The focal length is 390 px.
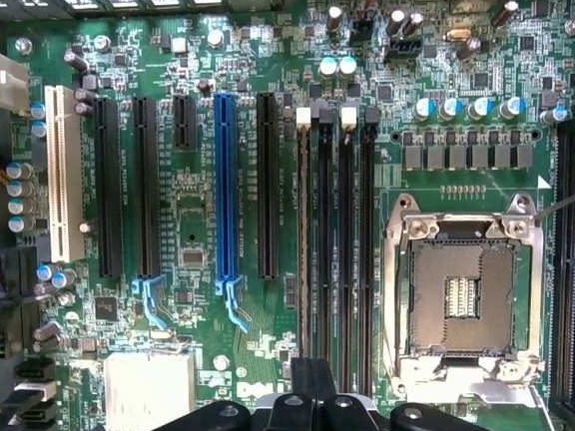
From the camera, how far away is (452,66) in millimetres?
192

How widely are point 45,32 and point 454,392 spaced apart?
27.4cm

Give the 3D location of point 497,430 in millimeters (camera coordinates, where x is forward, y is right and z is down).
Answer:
(199, 107, 110)

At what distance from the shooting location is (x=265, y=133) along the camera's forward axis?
0.190m

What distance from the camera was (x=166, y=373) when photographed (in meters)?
0.196

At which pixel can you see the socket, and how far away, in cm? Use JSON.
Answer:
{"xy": [464, 293], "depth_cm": 19.6}

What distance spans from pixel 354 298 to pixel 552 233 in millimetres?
102

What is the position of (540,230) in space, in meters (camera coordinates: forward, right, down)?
(0.192, 0.123, 0.008)

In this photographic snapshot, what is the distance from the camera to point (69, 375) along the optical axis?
207mm

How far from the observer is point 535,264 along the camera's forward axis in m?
0.193

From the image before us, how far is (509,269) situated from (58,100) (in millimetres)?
235

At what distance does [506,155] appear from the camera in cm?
18.7

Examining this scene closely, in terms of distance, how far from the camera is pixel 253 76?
19.7cm

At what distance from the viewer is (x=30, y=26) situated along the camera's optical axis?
0.200 metres

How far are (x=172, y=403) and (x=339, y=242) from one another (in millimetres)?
119
